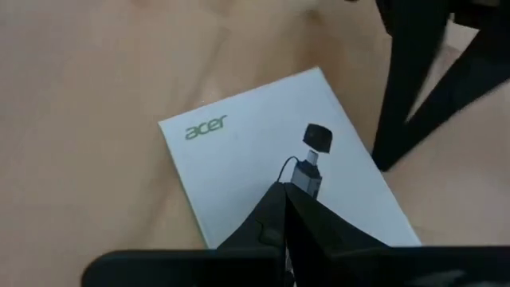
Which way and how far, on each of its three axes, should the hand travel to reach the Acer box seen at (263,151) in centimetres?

Left by 1 cm, up by 2 cm, back by 0 cm.

